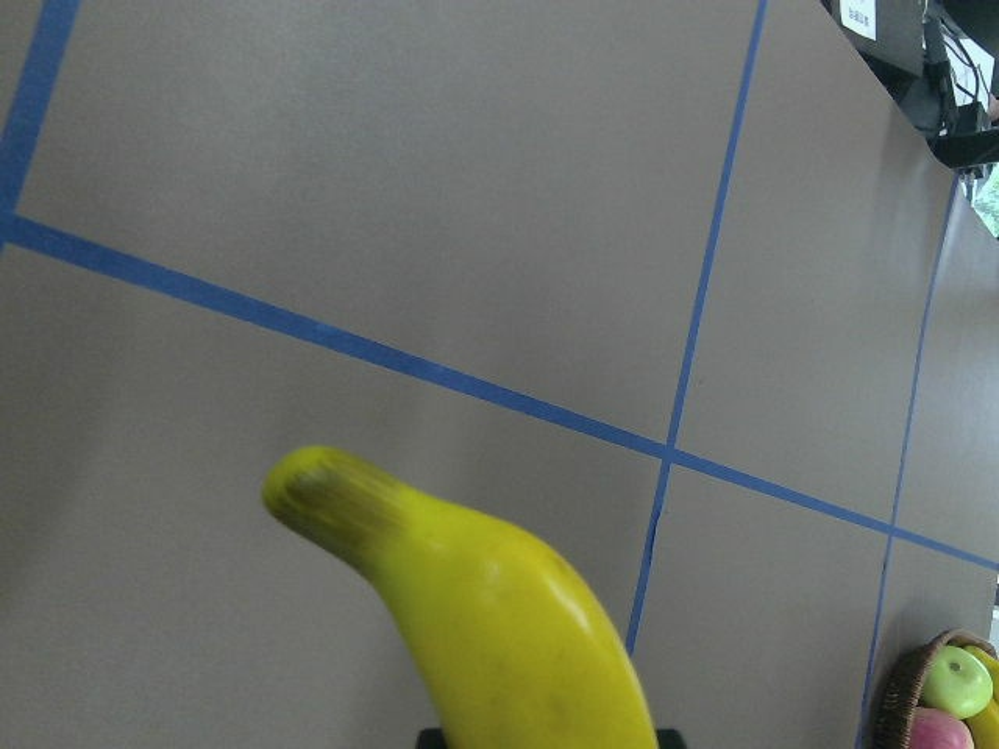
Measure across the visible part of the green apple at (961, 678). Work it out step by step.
True size ≈ 6.1 cm
Edges: (948, 712), (972, 654)
Size in pixels = √((972 − 948)² + (712 − 654)²) = 63 px
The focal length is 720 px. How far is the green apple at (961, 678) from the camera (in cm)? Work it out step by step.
Distance = focal length × true size / size in pixels = 720 × 6.1 / 63 = 69.7 cm
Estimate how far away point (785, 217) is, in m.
0.525
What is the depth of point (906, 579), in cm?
67.6
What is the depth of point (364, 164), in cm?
31.8
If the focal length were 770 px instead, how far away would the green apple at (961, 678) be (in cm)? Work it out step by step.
Distance = focal length × true size / size in pixels = 770 × 6.1 / 63 = 74.6 cm
